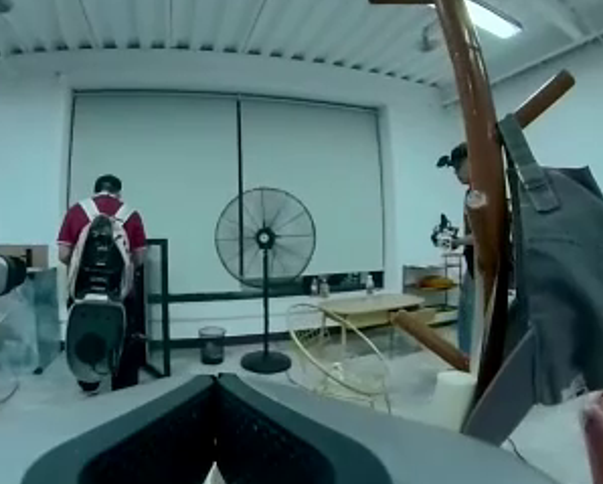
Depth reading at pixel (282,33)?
I'd say 8.1ft.
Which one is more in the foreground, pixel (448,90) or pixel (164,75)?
Pixel (164,75), I think.
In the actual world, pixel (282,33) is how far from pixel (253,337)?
It comes to 9.4ft.
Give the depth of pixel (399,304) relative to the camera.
Around 8.6ft.
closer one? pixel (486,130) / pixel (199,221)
Pixel (486,130), by the look of it.
